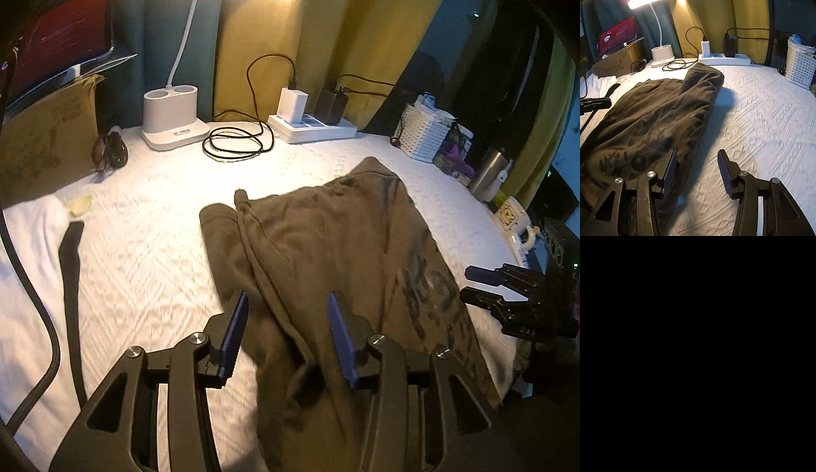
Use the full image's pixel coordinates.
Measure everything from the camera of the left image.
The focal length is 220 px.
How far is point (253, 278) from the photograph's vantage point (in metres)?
0.16

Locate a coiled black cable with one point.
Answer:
[236, 142]

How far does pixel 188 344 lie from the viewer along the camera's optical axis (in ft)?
0.24

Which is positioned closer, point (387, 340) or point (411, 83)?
point (387, 340)

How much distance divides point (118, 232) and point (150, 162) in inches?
4.74

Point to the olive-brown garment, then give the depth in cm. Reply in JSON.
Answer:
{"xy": [326, 261], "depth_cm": 17.2}

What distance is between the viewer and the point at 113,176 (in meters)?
0.21

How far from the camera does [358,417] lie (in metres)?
0.10

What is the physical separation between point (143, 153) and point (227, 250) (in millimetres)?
220

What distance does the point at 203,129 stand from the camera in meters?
0.30

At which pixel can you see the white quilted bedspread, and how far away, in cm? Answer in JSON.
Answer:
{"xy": [145, 254], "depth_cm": 16.7}

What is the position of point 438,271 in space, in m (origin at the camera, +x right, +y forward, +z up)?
(0.170, 0.208, -0.034)

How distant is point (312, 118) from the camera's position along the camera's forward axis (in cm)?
38.5

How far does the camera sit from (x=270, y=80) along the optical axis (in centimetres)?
30.7

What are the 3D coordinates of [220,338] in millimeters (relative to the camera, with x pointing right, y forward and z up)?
(-27, 80, -38)

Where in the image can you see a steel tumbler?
(488, 178)

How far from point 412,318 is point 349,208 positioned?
13.7 cm

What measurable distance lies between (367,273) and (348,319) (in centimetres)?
11.4

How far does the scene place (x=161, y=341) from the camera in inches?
5.08

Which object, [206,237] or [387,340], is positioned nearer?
[387,340]

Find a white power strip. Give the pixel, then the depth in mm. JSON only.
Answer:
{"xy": [312, 127], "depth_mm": 353}

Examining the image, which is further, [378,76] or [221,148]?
[378,76]

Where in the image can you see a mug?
[511,218]
